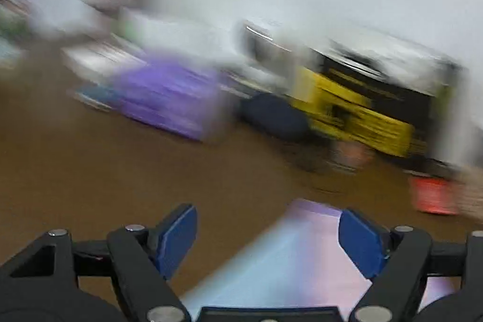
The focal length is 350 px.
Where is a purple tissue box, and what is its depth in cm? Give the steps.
Position in the image: (168, 94)
Edges: (158, 127), (177, 59)
Size in the image = √((177 − 158)² + (127 − 59)²) = 71 px
Real size ≈ 9.1 cm
Depth = focal length × real size ÷ size in the image = 350 × 9.1 ÷ 71 = 44.9 cm
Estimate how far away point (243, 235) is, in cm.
32.3
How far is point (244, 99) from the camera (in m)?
0.513
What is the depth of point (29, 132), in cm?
41.4
